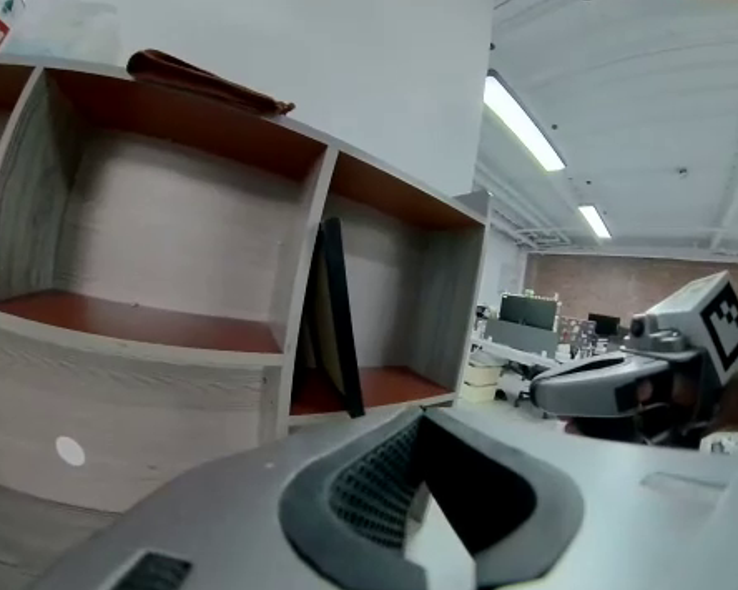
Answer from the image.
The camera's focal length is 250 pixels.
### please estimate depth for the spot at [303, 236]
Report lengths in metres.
0.235 metres

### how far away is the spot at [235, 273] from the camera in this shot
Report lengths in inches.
12.7 inches

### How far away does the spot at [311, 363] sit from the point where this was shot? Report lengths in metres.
0.378 metres

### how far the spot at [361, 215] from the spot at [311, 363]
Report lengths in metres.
0.245 metres

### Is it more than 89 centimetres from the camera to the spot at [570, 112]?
Yes

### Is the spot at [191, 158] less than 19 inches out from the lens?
Yes

